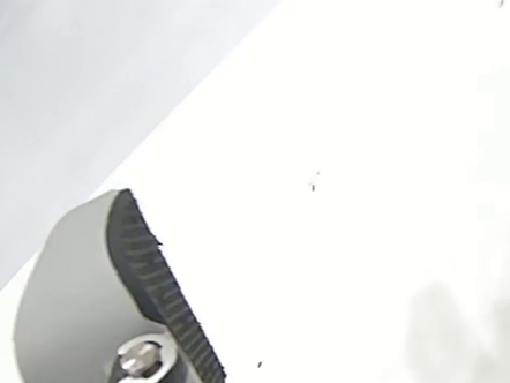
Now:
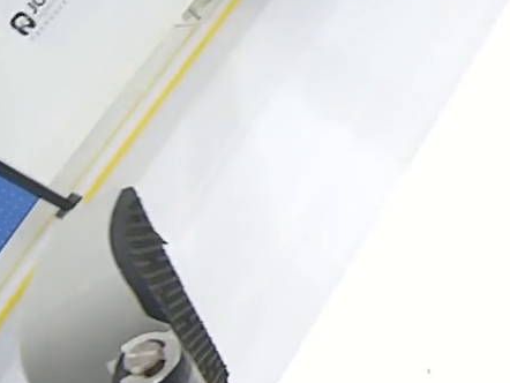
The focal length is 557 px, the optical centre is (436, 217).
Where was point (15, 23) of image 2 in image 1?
out of view
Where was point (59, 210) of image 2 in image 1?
out of view
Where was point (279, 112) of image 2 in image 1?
out of view
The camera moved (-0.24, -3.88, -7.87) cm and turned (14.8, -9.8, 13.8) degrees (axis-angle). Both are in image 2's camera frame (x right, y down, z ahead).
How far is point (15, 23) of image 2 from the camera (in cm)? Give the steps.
Match in image 1: out of view, so can't triangulate
Depth ≈ 227.7 cm
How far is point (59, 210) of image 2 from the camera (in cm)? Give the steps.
Match in image 1: out of view, so can't triangulate
Depth ≈ 255.3 cm
